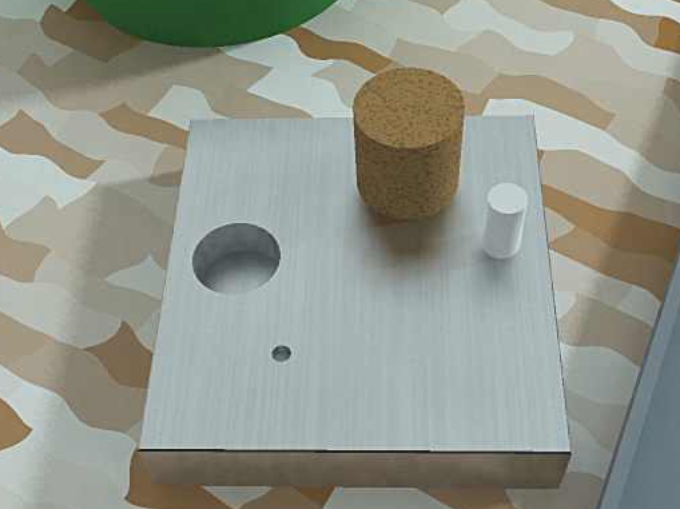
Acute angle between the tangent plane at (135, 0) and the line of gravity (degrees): 13 degrees
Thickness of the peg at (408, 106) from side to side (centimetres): 3.0 cm
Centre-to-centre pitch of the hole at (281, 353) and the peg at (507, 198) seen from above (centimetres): 6.8 cm
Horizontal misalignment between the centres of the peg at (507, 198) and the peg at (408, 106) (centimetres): 3.5 cm
